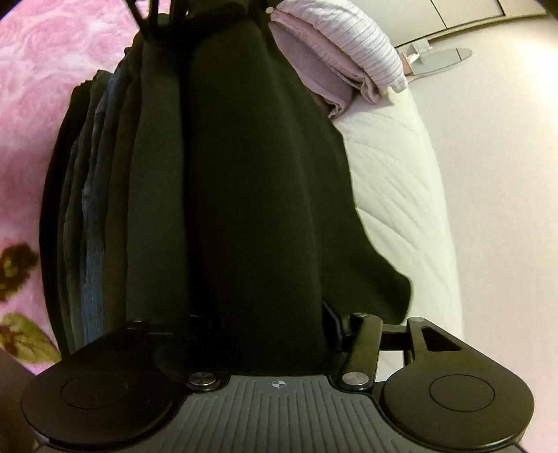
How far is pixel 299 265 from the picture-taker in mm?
88

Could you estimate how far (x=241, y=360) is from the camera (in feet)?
0.268

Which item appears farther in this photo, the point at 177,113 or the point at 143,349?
the point at 177,113

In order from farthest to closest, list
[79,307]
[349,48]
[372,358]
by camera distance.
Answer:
[349,48] → [79,307] → [372,358]

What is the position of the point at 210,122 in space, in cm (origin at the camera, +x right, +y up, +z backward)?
(-2.5, 4.9, -9.5)

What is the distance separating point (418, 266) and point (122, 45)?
54.8 centimetres

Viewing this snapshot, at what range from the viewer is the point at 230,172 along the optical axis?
0.091m

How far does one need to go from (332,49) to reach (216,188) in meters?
0.708

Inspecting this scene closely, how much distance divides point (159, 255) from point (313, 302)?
0.057 metres

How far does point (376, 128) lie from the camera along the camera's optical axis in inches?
21.97

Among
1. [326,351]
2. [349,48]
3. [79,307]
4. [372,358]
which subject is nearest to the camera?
[372,358]

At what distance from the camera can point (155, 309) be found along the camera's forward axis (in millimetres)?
80

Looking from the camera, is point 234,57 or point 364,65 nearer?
point 234,57

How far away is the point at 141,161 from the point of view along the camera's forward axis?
0.092 metres

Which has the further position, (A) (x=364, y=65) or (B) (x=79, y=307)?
(A) (x=364, y=65)

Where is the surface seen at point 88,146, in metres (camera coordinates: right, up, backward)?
(-0.150, 0.078, -0.159)

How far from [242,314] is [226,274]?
0.015 metres

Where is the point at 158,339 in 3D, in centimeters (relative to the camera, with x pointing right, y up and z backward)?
(-3.6, -3.0, -7.0)

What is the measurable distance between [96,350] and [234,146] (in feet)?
0.277

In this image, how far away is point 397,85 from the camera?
0.553 meters

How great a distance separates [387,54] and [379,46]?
3.2cm

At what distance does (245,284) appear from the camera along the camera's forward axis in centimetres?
8.6

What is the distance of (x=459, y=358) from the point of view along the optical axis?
0.053 meters
